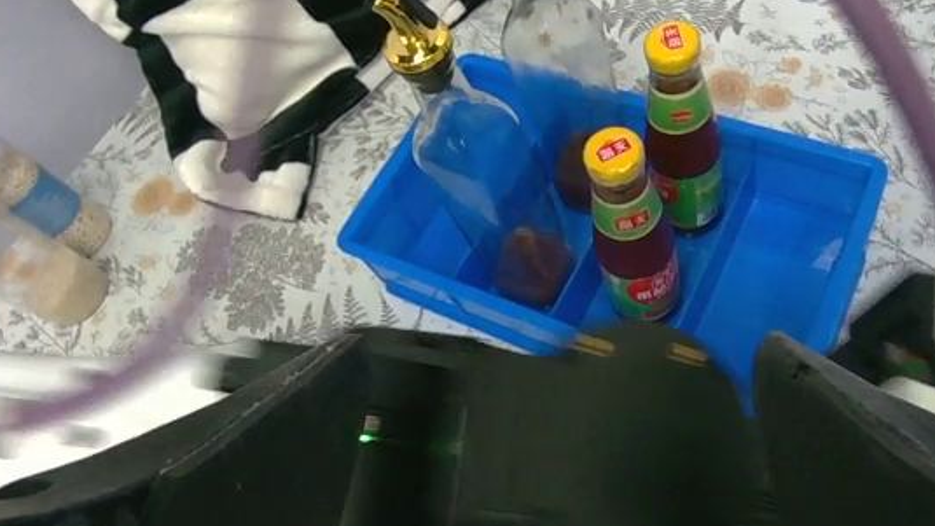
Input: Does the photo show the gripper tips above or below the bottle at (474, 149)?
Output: Below
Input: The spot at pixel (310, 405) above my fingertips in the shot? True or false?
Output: False
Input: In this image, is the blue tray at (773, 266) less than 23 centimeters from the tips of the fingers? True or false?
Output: False
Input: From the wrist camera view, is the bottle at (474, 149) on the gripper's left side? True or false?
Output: True
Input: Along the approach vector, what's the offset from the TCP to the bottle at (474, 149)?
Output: 24.0 centimeters
